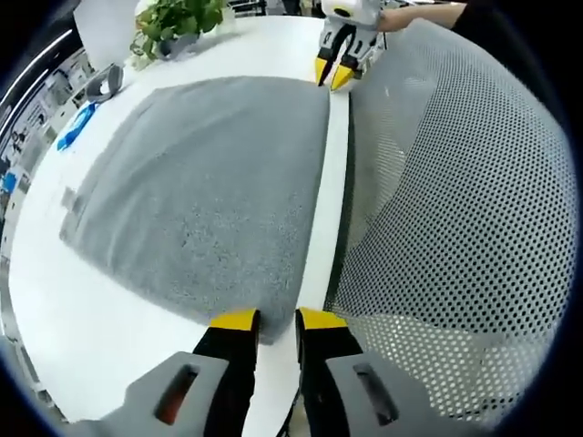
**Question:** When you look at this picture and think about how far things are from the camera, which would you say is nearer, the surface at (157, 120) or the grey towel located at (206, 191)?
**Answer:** The grey towel located at (206, 191) is closer.

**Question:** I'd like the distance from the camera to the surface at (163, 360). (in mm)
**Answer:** 109 mm.

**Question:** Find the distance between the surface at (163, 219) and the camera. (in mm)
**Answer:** I'd estimate 158 mm.

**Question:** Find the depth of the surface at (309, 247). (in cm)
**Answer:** Estimated at 15.4 cm.

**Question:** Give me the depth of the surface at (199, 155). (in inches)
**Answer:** Maybe 7.4 in.

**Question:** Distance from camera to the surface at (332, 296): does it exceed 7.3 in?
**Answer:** no

